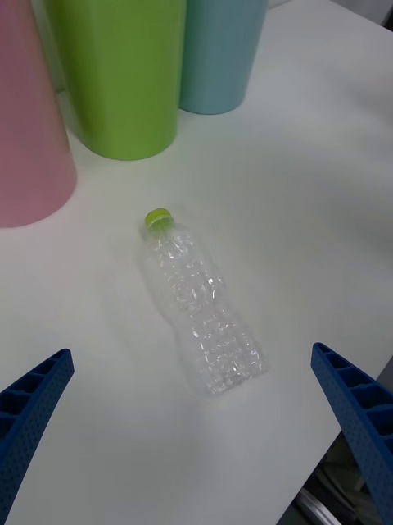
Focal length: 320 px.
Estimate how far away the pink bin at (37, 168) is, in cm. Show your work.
Physical span ≈ 18.4 cm
Opposite edges: (38, 34), (38, 220)
Apparent span = 220 - 34 = 186 px
Distance = focal length * physical span / apparent span = 320 * 18.4 / 186 = 31.7 cm
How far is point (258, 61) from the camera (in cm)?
59.0
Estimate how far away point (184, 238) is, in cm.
36.7
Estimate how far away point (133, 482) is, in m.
0.25
